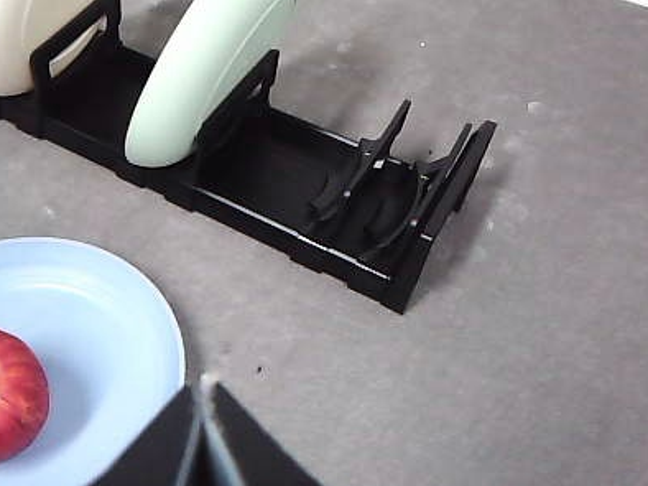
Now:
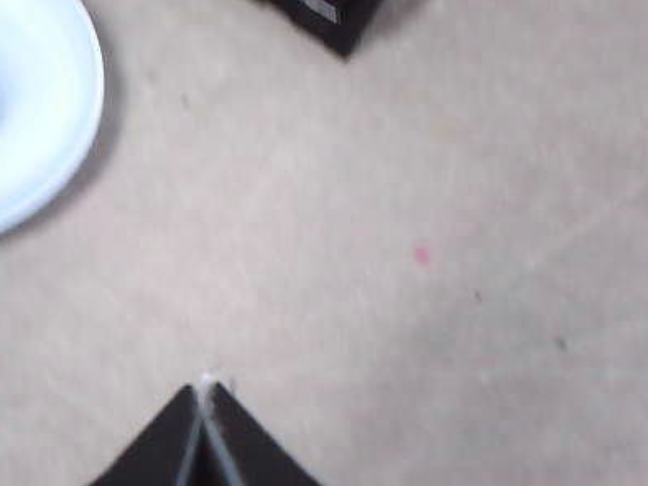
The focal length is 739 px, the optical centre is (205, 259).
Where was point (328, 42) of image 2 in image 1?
[383, 300]
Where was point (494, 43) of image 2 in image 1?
[541, 284]
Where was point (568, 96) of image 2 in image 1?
[625, 325]
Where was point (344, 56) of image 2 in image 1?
[401, 312]
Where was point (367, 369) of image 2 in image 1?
out of view
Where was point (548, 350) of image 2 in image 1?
out of view
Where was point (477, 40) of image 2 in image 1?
[524, 282]
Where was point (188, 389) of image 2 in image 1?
on the gripper
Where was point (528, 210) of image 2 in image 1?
[610, 443]
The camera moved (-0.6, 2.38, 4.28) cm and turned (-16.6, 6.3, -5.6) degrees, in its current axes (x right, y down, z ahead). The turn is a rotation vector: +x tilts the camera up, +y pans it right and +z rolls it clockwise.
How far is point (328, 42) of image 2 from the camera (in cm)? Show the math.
Same point in image 1: (383, 300)
Lens distortion: small
Without the rotation = (383, 300) rotated by (16.6, -6.3, 5.6) degrees = (307, 98)
Parallax in y = 98 − 42 = 56 px
Pixels from centre = 98 − 259 = -161 px
Depth = (focal length × move down − pixels from centre × move ahead) ÷ parallax = (739 × 2.38 − (-161) × 4.28) ÷ 56 = (1758.82 − (-689.08)) ÷ 56 = 2447.9 ÷ 56 = 43.7 cm
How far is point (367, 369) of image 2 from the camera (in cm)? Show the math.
Same point in image 1: out of view, so can't triangulate
Depth by eye ≈ 38.5 cm
